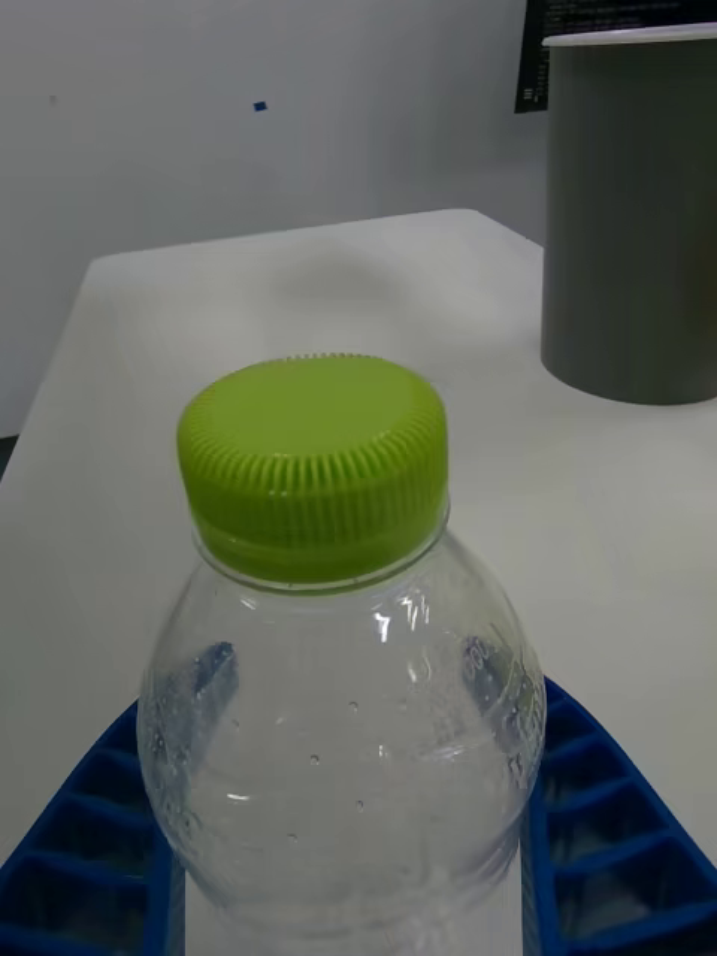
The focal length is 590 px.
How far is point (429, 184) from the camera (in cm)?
176.0
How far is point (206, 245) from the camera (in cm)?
88.4
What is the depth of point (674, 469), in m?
0.38
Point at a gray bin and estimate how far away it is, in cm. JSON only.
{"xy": [631, 287], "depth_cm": 39.6}
